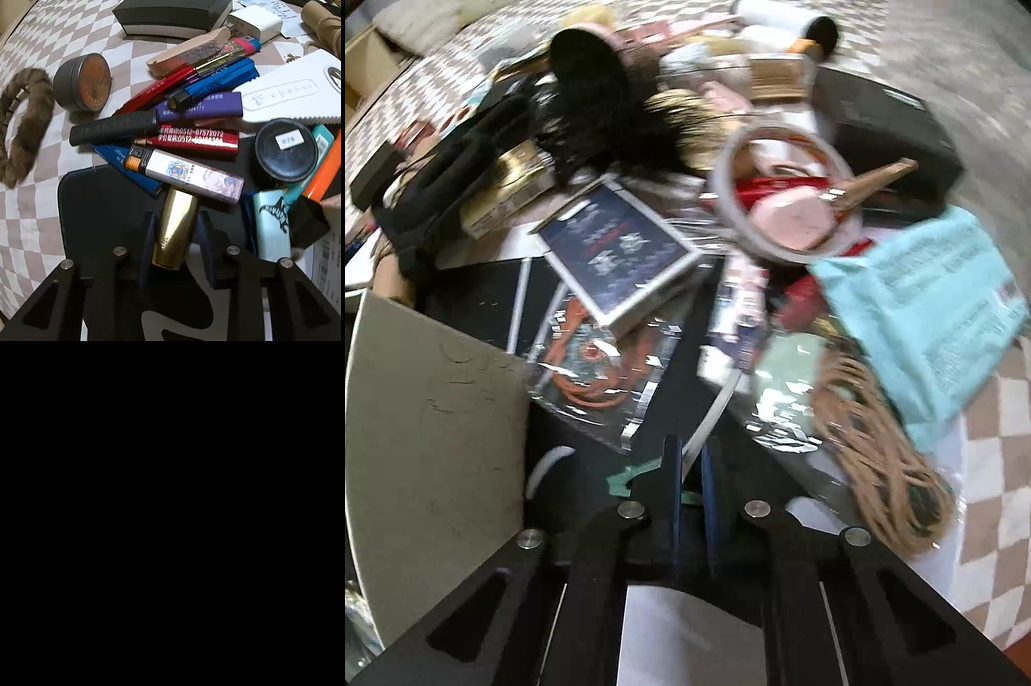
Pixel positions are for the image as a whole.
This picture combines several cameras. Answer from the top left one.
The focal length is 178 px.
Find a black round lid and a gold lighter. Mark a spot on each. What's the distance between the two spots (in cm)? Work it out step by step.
Black round lid: pixel (286, 150), depth ≈ 9.8 cm
Gold lighter: pixel (175, 231), depth ≈ 11.0 cm
Gap across the image ≈ 8.9 cm
Depth gap = 11.0 − 9.8 = 1.2 cm
Distance = √(gap across the image² + depth gap²) = √(8.9² + 1.2²) = 9.0 cm
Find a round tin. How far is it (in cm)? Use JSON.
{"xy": [84, 82], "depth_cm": 11.5}
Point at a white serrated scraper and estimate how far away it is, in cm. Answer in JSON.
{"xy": [306, 95], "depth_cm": 10.4}
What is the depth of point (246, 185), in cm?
12.0
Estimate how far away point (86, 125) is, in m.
0.13
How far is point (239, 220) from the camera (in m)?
0.12
